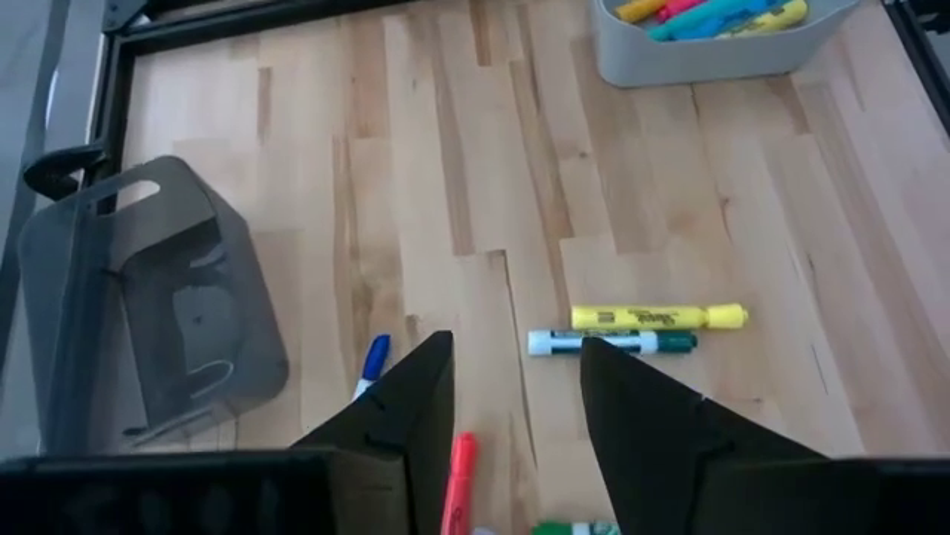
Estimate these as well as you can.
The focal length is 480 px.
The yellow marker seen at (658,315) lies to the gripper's right.
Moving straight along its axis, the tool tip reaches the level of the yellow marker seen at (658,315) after 0.22 m.
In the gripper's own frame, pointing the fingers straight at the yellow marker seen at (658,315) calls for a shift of 0.12 m right and 0.09 m down.
